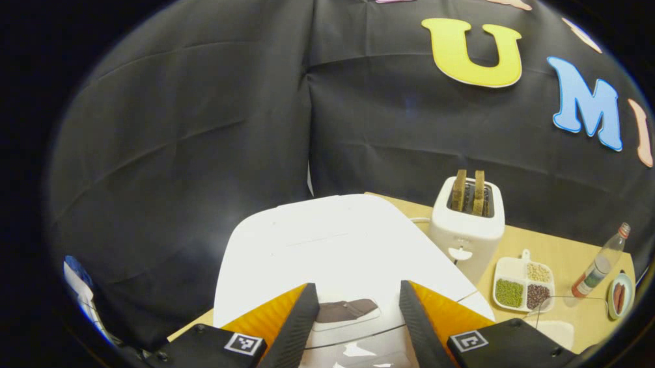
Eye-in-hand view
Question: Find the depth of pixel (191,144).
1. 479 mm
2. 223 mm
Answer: 1

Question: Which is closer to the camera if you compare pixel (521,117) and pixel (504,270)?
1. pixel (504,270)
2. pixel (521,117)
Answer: 1

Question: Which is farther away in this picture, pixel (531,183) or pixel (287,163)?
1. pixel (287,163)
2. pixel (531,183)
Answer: 1

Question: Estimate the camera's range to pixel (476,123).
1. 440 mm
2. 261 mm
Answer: 1

